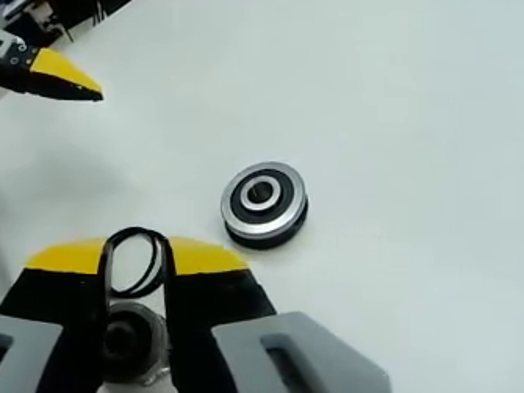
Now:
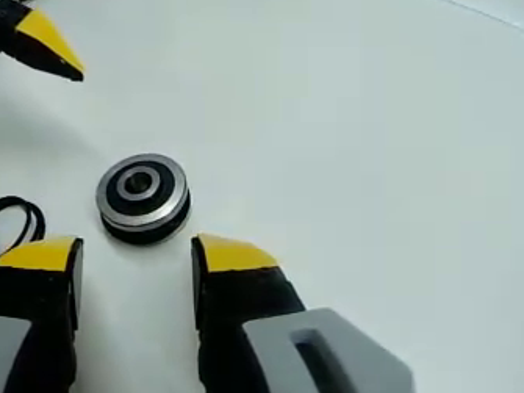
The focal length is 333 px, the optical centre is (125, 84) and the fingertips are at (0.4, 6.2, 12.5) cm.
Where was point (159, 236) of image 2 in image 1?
[282, 240]
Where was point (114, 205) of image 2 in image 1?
[239, 216]
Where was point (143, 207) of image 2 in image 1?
[267, 215]
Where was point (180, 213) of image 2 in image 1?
[300, 217]
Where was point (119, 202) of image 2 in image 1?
[244, 213]
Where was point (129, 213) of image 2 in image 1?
[253, 222]
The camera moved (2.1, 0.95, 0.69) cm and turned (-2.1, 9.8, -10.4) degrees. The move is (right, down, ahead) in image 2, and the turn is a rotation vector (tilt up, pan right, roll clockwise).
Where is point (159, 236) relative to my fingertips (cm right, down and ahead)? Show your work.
Match in image 1: (282, 240)
Lens distortion: too large to triangulate
Estimated depth ≈ 13.2 cm
Right of the camera ≈ 1.4 cm
Down from the camera ≈ 6.5 cm
Offset = (right, down, depth) - fingertips = (1.4, 6.5, 13.2) - (0.4, 6.2, 12.5) = (1.0, 0.3, 0.7) cm
Would the fingertips close on that exact spot? maybe
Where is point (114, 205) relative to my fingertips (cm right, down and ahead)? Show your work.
Match in image 1: (239, 216)
Lens distortion: too large to triangulate
Estimated depth ≈ 13.8 cm
Right of the camera ≈ -0.5 cm
Down from the camera ≈ 5.3 cm
Offset = (right, down, depth) - fingertips = (-0.5, 5.3, 13.8) - (0.4, 6.2, 12.5) = (-0.9, -0.9, 1.3) cm
Would the fingertips close on that exact spot? maybe
